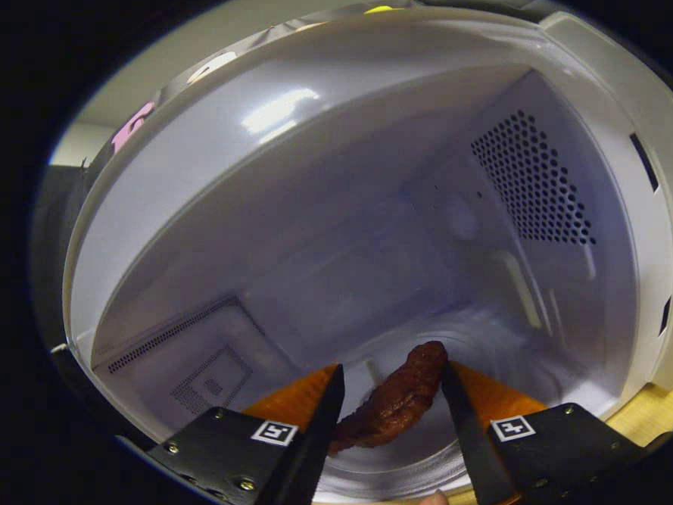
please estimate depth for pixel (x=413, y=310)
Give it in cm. 27.3 cm
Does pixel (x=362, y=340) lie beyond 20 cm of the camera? yes
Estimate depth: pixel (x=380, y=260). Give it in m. 0.264 m
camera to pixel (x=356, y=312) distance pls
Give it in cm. 28.2 cm
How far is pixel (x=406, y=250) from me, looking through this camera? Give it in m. 0.259 m
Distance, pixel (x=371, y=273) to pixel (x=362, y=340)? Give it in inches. 3.9 in
